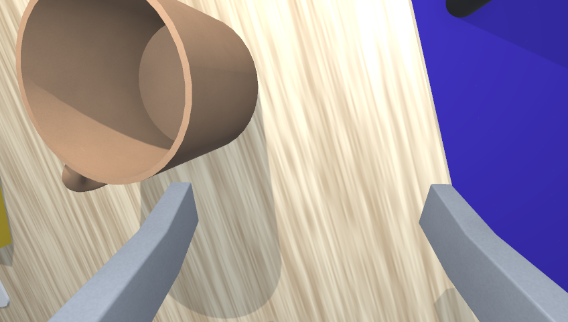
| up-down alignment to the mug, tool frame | up: 2.5 cm |
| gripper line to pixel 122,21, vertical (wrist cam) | up: 6.7 cm |
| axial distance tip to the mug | 9.4 cm |
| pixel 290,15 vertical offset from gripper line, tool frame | up: 6.9 cm |
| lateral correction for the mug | left |
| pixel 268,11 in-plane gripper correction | left: 2.3 cm, up: 7.1 cm |
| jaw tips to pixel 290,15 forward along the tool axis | 9.3 cm |
